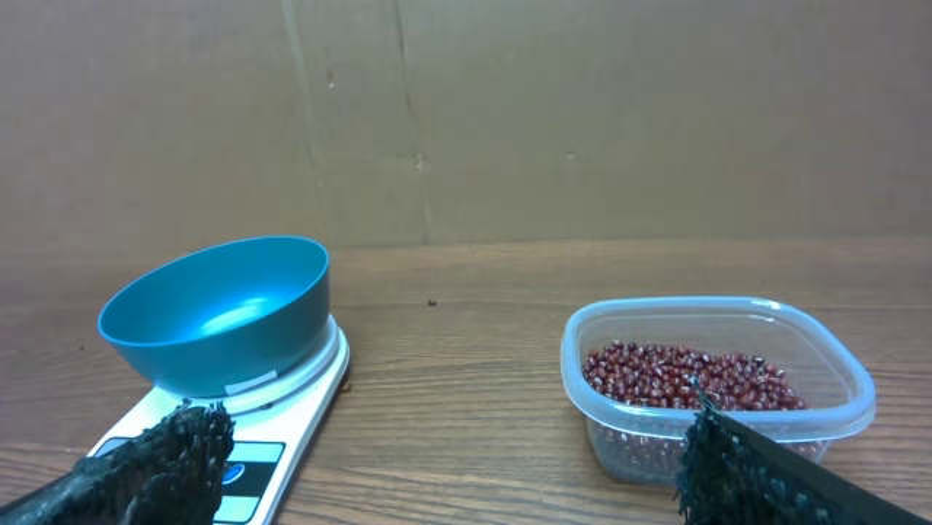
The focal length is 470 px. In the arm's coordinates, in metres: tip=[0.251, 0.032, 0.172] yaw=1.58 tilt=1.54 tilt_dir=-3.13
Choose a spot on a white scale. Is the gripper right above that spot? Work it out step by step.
White scale: pixel (277, 410)
Spot straight below the gripper: below the picture
Error right in the picture ≈ -0.153 m
Error up in the picture ≈ 0.191 m
Picture right, in the arm's axes = (cos(yaw), sin(yaw)) = (cos(1.58), sin(1.58)) = (-0.009, 1.000)
Picture up, in the arm's axes = (-sin(yaw), cos(yaw)) = (-1.000, -0.009)
Move = error right · picture right + error up · picture up = -0.153 · (-0.009, 1.000) + 0.191 · (-1.000, -0.009) = (-0.190, -0.155) m
New position = tip + move = (0.251, 0.032) + (-0.190, -0.155) = (0.061, -0.123) m
Distance to move = √((-0.190)² + (-0.155)²) = 0.245 m
Lined up (within 0.02 m)? 0.245 ≥ 0.02, so no
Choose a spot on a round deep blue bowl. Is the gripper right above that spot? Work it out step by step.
Round deep blue bowl: pixel (182, 323)
Spot straight below the gripper: below the picture
Error right in the picture ≈ -0.259 m
Error up in the picture ≈ 0.274 m
Picture right, in the arm's axes = (cos(yaw), sin(yaw)) = (cos(1.58), sin(1.58)) = (-0.009, 1.000)
Picture up, in the arm's axes = (-sin(yaw), cos(yaw)) = (-1.000, -0.009)
Move = error right · picture right + error up · picture up = -0.259 · (-0.009, 1.000) + 0.274 · (-1.000, -0.009) = (-0.272, -0.261) m
New position = tip + move = (0.251, 0.032) + (-0.272, -0.261) = (-0.021, -0.229) m
Distance to move = √((-0.272)² + (-0.261)²) = 0.377 m
Lined up (within 0.02 m)? 0.377 ≥ 0.02, so no
